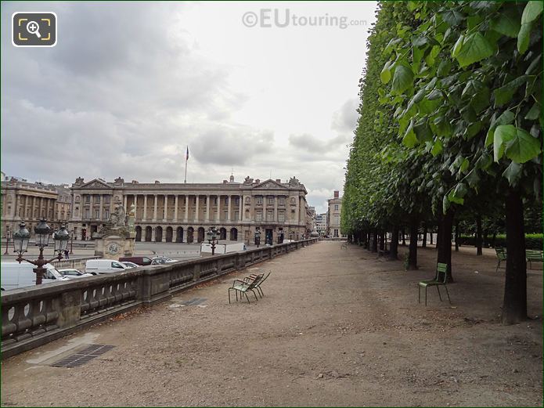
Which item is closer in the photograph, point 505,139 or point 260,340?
point 505,139

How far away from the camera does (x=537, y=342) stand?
658cm

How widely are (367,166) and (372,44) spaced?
5577 mm

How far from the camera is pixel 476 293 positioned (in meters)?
11.8

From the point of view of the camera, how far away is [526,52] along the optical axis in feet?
11.5

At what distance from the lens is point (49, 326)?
6.87 meters

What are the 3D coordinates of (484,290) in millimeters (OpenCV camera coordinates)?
(6747, 2729, 12352)

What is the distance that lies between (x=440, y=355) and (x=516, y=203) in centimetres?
412

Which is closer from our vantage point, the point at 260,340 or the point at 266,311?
the point at 260,340

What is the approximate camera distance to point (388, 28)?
36.5 feet

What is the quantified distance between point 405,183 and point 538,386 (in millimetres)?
6238

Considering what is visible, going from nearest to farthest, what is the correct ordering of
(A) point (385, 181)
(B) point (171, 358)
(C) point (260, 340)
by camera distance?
(B) point (171, 358) → (C) point (260, 340) → (A) point (385, 181)

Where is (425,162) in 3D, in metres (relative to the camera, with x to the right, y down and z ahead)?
(3.54, -0.96, 9.00)

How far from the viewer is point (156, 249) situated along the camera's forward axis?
75.1m

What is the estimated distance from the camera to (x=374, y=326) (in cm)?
821

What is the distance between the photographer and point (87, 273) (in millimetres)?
26016

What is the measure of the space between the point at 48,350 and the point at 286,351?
384cm

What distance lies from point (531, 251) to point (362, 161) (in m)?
9.10

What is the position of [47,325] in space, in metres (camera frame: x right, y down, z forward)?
(-3.93, 2.12, 6.82)

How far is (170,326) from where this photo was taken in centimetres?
833

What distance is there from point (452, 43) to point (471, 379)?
13.8ft

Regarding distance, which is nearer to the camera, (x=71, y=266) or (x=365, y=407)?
(x=365, y=407)

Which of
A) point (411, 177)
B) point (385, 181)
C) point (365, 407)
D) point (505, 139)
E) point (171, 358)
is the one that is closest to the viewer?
point (505, 139)
